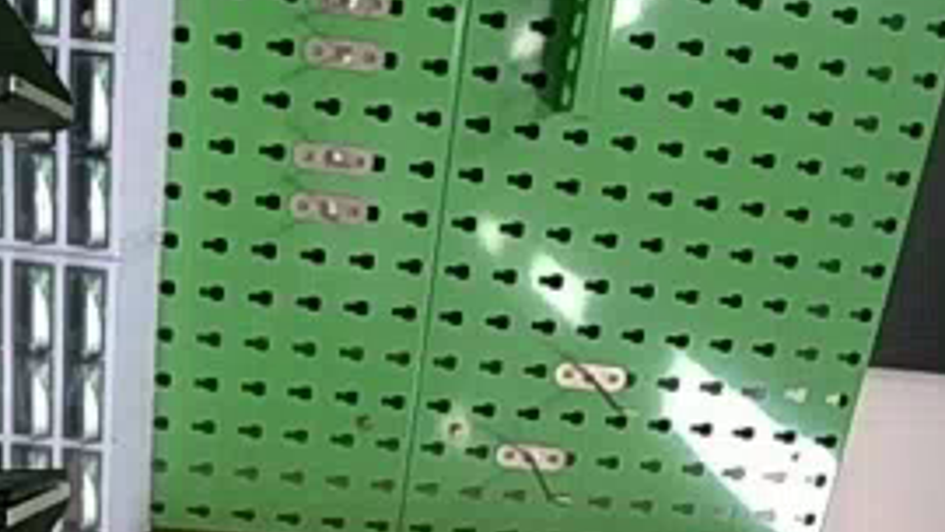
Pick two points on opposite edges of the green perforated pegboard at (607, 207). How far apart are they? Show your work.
Actual size ≈ 79.7 cm
Edges: (172, 184), (906, 224)
Size in the image = sqrt((906 - 172)^2 + (224 - 184)^2) = 735 px
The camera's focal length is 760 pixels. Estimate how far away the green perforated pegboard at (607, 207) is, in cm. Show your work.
Distance from the camera = focal length * actual size / size in the image = 760 * 79.7 / 735 = 82.4 cm
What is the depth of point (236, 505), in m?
0.876
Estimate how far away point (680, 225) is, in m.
0.818
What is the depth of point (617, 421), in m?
0.874
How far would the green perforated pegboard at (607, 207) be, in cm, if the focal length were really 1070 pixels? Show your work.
Distance from the camera = focal length * actual size / size in the image = 1070 * 79.7 / 735 = 116.0 cm
